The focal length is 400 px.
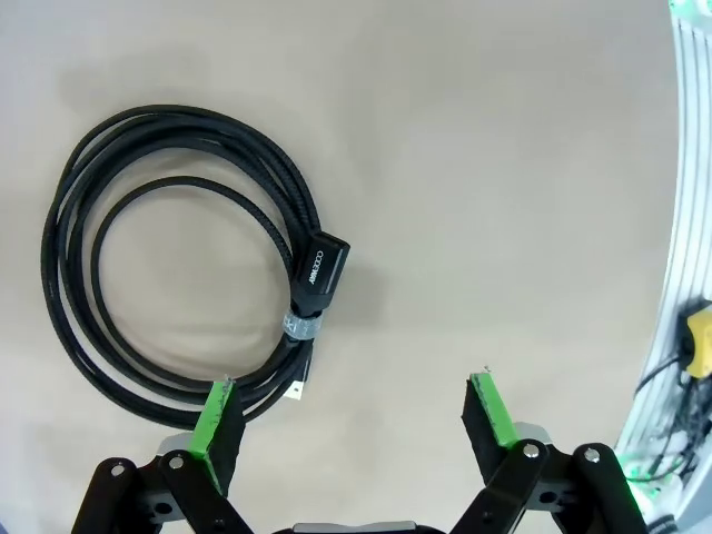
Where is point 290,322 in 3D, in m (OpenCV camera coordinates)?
(-0.028, 0.021, 0.174)

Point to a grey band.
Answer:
[297,327]

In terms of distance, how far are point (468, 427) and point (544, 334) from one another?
11.6 centimetres

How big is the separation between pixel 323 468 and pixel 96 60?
26.2 centimetres

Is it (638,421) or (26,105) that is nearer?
(26,105)

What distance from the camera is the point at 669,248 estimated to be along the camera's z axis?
21.1cm

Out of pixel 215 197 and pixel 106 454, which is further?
pixel 106 454

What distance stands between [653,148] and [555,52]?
0.293 ft

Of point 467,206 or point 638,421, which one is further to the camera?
point 638,421

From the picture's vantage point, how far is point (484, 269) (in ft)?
0.657

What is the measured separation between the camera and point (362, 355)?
207 millimetres

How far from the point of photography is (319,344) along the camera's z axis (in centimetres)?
20.3

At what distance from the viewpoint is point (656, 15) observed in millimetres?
163

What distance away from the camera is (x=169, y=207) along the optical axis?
175 mm

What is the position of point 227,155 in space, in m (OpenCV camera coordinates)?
(-0.055, -0.051, 0.164)

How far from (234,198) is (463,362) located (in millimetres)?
147

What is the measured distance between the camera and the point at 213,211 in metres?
0.178

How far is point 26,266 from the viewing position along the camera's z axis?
0.566 feet
